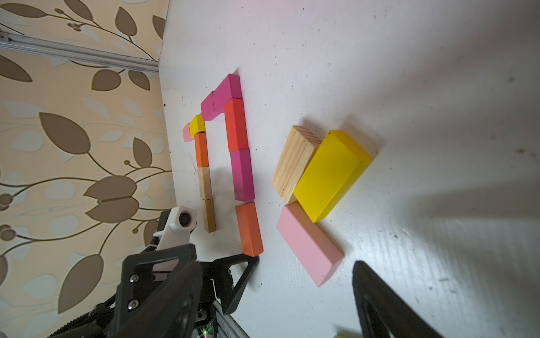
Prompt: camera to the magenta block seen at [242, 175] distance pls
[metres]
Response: Roughly 0.225 metres.

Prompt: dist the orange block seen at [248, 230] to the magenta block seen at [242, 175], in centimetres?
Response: Roughly 6.2 centimetres in a straight line.

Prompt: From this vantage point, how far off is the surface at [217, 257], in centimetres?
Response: Close to 35.1 centimetres.

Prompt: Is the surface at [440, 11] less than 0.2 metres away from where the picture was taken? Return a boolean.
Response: true

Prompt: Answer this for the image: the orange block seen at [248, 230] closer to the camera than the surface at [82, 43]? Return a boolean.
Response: true

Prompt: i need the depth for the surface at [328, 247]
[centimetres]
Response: The camera is 14.3 centimetres from the surface at [328, 247].

